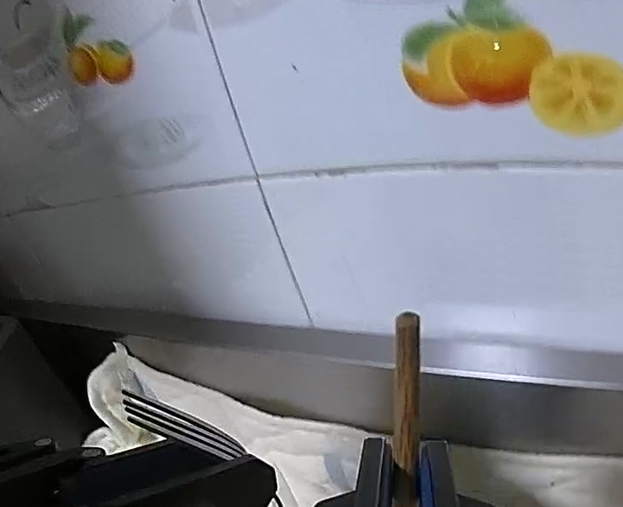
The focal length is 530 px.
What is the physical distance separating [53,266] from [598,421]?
489 mm

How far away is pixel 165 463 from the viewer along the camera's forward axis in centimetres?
16.3

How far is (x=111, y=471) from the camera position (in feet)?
0.507

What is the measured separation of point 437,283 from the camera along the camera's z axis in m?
0.286

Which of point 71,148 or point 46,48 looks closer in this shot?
point 46,48

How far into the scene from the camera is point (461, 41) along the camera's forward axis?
205 mm

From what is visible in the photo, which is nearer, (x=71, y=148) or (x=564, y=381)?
(x=564, y=381)

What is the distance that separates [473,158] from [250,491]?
17.1 cm

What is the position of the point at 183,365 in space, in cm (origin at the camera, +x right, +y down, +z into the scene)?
(-10.4, 8.7, 41.2)

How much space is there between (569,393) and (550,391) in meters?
0.011

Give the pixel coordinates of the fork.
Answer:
[177,419]

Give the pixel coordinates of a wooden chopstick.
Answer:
[406, 391]

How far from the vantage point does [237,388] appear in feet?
1.292

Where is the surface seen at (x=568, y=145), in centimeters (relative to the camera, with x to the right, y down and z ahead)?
(10.9, -4.9, 20.7)

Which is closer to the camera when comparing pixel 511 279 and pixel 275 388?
pixel 511 279

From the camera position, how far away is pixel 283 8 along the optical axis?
234 mm

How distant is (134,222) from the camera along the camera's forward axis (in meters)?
0.382

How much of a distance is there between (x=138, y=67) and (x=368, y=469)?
0.275 meters

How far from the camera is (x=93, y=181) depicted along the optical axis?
1.242 feet
